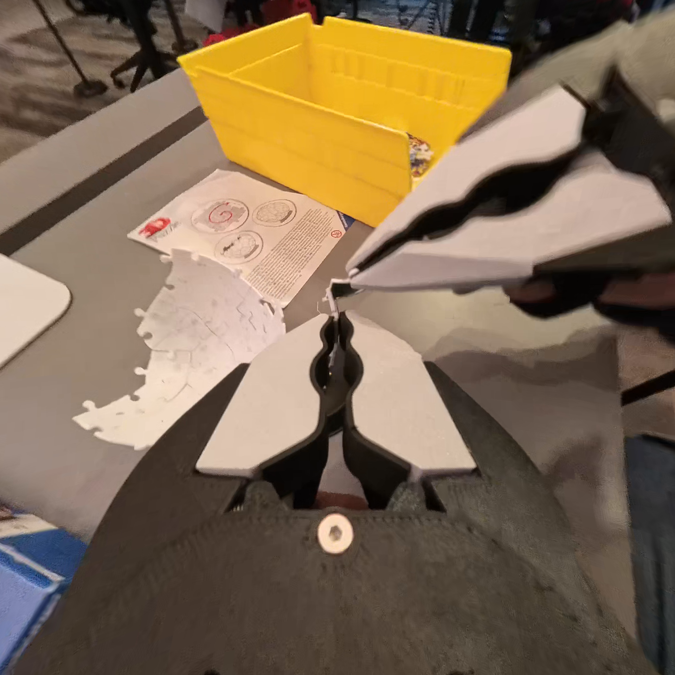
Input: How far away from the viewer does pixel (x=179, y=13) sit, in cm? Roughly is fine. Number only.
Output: 319
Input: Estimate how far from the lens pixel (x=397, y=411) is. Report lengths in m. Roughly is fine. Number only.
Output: 0.08
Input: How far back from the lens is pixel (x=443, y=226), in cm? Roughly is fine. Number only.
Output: 12
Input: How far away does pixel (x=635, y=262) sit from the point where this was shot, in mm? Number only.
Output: 87
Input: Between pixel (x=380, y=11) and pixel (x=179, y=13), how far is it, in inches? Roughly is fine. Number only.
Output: 90
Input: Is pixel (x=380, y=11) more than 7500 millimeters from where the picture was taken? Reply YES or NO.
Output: NO
